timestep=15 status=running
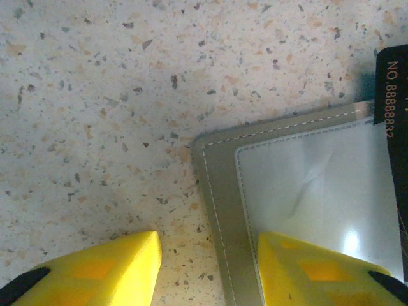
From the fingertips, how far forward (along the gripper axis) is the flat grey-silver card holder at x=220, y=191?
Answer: 8 mm.
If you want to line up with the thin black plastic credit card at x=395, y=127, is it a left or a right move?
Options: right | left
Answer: right
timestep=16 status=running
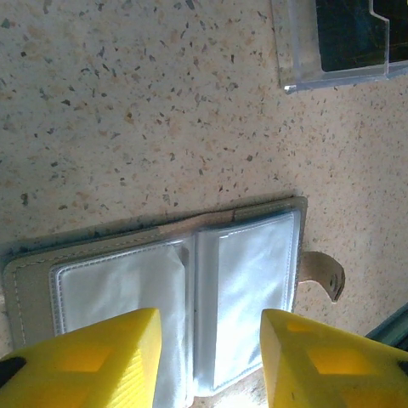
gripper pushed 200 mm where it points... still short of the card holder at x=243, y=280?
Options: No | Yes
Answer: No
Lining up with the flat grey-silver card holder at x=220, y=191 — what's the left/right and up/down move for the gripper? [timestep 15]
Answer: 5 mm to the right; 18 mm up.
